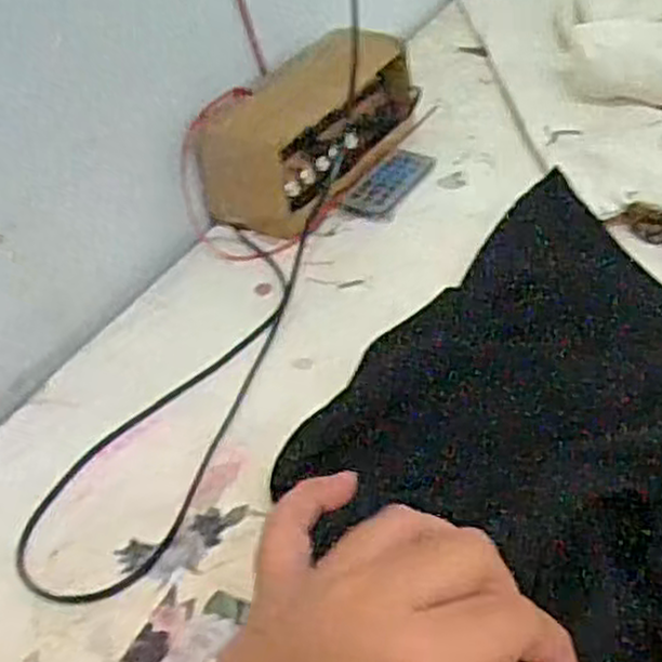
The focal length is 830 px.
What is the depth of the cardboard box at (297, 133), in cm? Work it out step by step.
Edge pixels: (210, 216), (403, 42)
Actual span ≈ 19.7 cm
Span in the image = √((403 − 210)² + (216 − 42)²) = 260 px
Distance = focal length × actual span ÷ span in the image = 830 × 19.7 ÷ 260 = 62.9 cm
